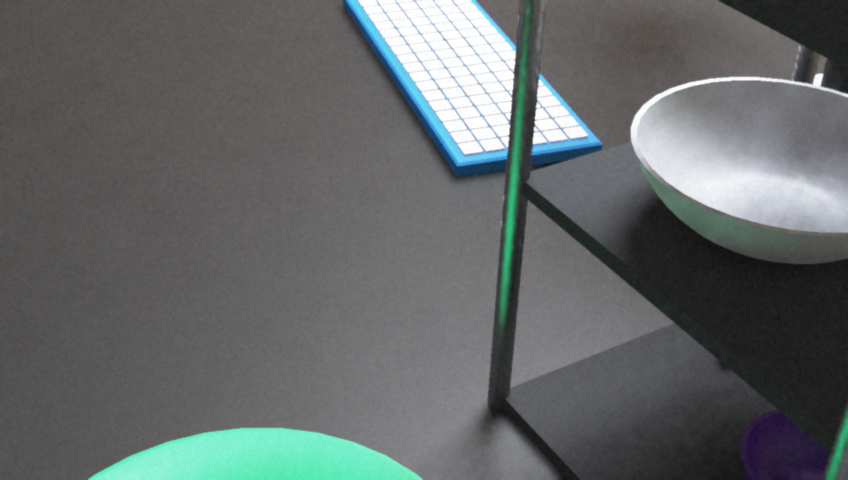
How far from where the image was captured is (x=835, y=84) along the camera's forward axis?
0.98m

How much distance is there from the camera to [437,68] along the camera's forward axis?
1.09m

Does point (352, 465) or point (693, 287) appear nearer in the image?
point (693, 287)

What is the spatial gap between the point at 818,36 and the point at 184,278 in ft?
1.73

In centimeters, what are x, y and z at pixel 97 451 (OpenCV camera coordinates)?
(-19.4, 12.6, 69.8)

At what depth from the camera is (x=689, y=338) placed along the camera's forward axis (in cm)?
78.5

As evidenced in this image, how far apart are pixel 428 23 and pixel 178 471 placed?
626 mm

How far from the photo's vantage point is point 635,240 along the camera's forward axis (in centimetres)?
59.7

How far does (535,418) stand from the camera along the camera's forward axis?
718 millimetres

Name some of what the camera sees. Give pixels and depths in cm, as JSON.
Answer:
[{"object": "keyboard", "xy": [464, 82], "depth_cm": 106.5}]

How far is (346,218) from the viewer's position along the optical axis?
2.981 feet

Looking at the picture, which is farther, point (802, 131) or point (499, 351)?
point (499, 351)

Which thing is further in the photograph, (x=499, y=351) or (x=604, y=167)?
(x=499, y=351)

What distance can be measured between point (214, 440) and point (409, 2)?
65.1 centimetres

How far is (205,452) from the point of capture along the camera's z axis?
0.68 meters

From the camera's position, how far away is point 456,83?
106.9cm

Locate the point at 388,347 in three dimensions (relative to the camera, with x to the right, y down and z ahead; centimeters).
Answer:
(-2.4, 7.2, 78.4)

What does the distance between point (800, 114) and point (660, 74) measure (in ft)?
1.59
